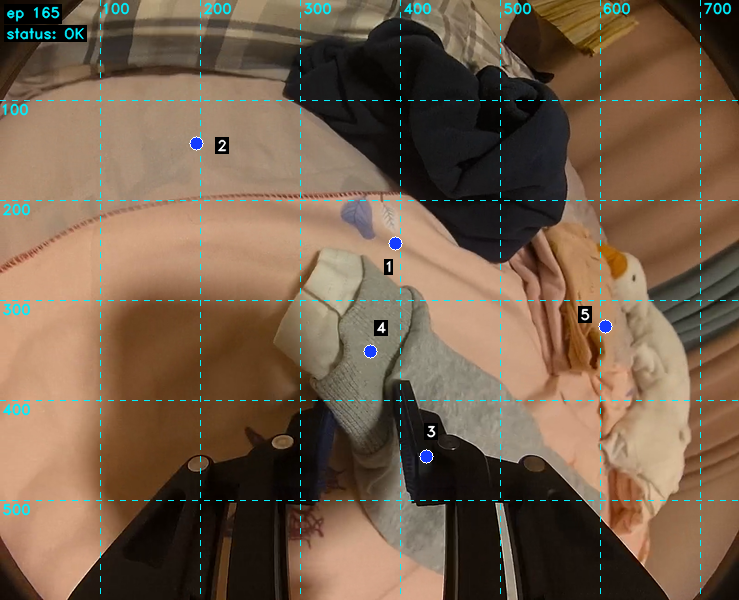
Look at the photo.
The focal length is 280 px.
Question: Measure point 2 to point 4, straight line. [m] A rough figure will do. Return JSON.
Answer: {"result_m": 0.16}

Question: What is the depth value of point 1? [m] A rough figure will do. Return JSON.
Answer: {"result_m": 0.18}

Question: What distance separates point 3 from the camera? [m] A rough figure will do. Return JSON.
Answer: {"result_m": 0.07}

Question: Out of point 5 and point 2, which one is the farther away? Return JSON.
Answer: {"result": "point 5"}

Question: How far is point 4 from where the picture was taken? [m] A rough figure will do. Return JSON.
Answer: {"result_m": 0.12}

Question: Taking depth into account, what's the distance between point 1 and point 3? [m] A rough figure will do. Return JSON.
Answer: {"result_m": 0.14}

